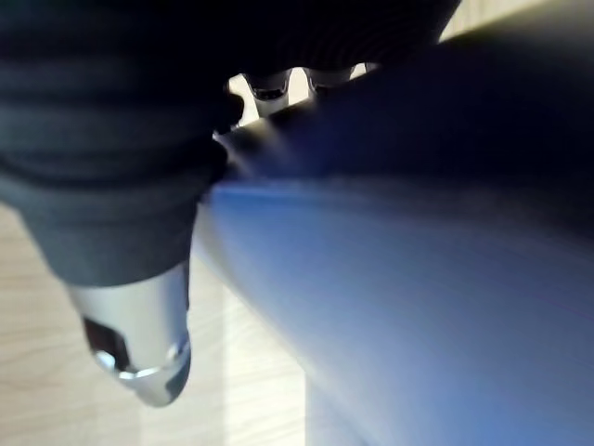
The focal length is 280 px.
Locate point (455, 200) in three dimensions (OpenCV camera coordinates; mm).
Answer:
(19, -4, 33)

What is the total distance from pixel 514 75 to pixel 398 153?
0.01 metres

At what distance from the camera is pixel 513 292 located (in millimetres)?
39

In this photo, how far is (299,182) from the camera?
6.1 centimetres

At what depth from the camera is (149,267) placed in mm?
70

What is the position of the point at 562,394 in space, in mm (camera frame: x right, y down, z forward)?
(43, 25, 43)

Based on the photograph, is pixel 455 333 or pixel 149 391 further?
pixel 149 391

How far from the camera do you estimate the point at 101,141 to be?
50 millimetres

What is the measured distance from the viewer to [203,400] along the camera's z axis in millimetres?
317

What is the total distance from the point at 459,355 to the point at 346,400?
0.06 meters

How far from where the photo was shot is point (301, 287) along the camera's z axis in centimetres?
8.4

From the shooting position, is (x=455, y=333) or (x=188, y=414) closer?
(x=455, y=333)

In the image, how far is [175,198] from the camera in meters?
0.06

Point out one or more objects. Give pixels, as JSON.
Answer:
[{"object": "blue folder", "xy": [400, 278]}]

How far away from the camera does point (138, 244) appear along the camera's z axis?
64 millimetres

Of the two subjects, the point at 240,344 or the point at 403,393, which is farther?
the point at 240,344

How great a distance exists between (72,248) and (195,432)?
0.34 meters
